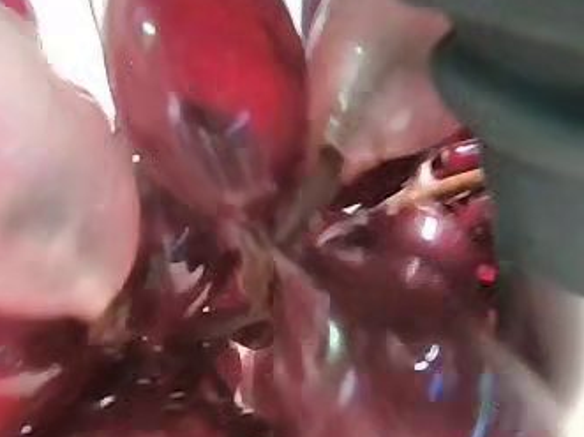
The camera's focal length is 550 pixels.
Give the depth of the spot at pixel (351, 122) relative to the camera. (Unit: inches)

3.6 in

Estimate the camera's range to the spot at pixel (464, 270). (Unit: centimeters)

9.6 cm

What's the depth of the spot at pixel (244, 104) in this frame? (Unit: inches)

3.5 in

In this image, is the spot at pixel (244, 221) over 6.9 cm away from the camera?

Yes

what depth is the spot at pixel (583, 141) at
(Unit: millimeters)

55 mm

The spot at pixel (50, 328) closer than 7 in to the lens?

Yes

